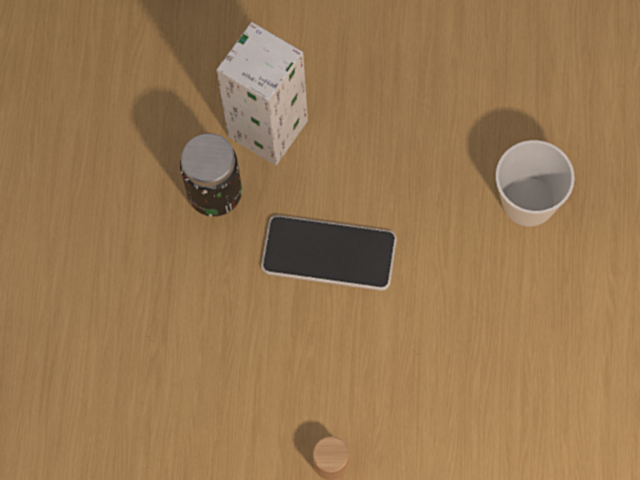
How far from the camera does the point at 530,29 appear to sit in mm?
2252

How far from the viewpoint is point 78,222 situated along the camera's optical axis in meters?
2.18

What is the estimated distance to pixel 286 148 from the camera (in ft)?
7.21

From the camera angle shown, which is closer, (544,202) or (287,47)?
(287,47)

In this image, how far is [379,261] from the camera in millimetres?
2150

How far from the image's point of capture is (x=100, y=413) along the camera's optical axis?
210.6 centimetres

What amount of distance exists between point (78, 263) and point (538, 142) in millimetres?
555

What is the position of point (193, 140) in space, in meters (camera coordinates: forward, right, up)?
(2.091, -0.144, 0.113)

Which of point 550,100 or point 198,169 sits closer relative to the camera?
point 198,169

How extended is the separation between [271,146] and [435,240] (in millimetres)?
222

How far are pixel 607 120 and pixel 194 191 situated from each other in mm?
507

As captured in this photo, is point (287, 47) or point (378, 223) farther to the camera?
point (378, 223)

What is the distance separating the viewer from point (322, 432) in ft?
6.87

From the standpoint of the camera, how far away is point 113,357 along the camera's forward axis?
83.75 inches

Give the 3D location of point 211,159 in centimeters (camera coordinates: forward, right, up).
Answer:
(208.3, -12.3, 9.1)

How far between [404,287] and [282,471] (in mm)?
259

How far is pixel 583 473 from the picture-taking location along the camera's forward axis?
81.58 inches

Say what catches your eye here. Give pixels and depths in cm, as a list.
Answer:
- jar [211, 174]: 207.7 cm
- cup [533, 181]: 218.3 cm
